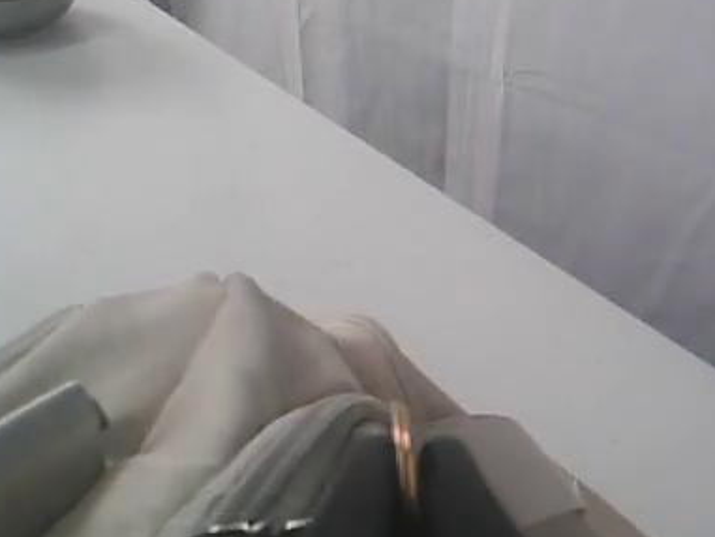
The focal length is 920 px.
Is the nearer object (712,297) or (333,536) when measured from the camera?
(333,536)

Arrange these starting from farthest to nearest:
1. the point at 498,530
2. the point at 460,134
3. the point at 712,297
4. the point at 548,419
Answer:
the point at 460,134 > the point at 712,297 > the point at 548,419 > the point at 498,530

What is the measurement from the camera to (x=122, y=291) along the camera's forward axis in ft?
1.89

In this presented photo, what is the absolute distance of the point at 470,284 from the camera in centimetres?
58.1

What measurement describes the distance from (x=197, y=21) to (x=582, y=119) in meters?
0.59

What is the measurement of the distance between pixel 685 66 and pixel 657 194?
0.09 meters

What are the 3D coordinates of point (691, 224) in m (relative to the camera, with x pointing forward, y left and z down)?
(0.600, -0.219, -0.029)

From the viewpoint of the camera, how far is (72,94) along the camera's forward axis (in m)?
0.79

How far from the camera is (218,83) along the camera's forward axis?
2.646ft

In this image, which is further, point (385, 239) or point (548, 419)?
point (385, 239)

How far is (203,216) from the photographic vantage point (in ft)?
2.11

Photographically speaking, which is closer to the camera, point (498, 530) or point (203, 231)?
point (498, 530)

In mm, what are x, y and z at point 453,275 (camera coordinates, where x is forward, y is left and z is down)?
(588, -61, 4)

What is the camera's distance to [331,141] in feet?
2.38

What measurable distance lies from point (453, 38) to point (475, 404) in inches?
13.42

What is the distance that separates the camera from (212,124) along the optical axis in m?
0.75

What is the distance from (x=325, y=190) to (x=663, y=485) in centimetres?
32.3

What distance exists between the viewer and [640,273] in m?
0.65

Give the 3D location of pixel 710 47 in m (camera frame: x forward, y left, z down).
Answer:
(0.536, -0.207, -0.129)

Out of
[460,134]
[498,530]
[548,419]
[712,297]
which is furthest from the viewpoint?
[460,134]

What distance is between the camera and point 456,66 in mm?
733

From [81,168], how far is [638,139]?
0.40 m

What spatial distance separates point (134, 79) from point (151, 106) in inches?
2.07
